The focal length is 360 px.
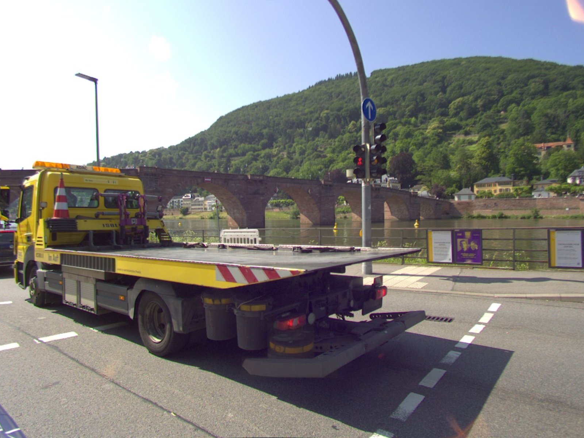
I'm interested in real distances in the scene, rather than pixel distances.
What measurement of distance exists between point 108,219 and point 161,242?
118 centimetres

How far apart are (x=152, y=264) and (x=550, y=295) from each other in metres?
7.37

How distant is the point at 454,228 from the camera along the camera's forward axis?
32.8ft

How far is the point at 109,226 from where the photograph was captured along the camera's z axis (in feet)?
21.7

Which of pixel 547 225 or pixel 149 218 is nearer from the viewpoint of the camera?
pixel 149 218

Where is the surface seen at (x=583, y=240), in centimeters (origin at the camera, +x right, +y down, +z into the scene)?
(664, 47, 873)

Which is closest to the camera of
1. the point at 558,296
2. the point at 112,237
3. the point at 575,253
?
the point at 558,296

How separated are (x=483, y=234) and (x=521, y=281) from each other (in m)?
2.06

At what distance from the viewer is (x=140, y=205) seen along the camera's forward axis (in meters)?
7.60

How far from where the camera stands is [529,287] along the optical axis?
719 cm

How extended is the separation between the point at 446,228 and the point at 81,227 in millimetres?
8782

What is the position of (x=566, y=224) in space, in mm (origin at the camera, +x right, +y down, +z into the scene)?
(6405, 128, 8904)

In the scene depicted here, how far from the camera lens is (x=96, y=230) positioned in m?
6.34

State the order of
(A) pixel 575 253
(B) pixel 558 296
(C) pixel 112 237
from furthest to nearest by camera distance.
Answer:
1. (A) pixel 575 253
2. (C) pixel 112 237
3. (B) pixel 558 296

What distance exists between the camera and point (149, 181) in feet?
25.7

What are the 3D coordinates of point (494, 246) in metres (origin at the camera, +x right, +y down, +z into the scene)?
(5.13, 0.69, 9.61)

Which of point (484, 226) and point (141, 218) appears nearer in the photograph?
point (141, 218)

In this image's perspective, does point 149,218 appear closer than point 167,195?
Yes

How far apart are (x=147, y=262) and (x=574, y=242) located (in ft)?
31.4

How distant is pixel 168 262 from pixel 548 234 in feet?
29.2

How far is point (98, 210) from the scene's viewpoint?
685cm

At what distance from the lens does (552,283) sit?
293 inches

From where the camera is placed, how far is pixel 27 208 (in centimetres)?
707
